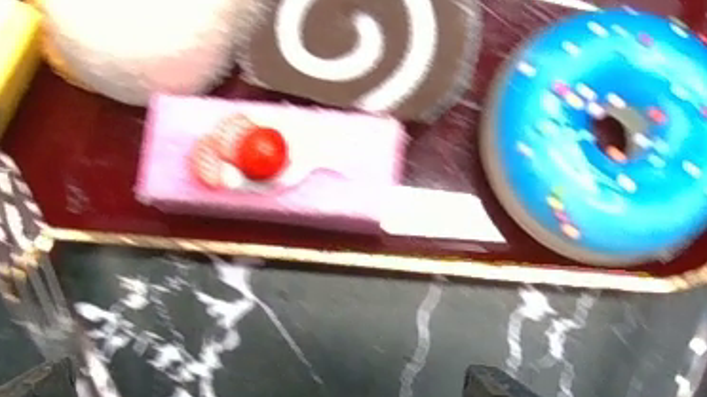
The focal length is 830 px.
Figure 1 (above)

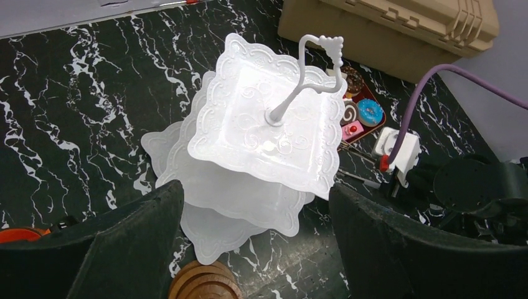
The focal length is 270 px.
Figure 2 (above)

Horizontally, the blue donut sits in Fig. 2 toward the right.
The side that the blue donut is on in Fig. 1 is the right.
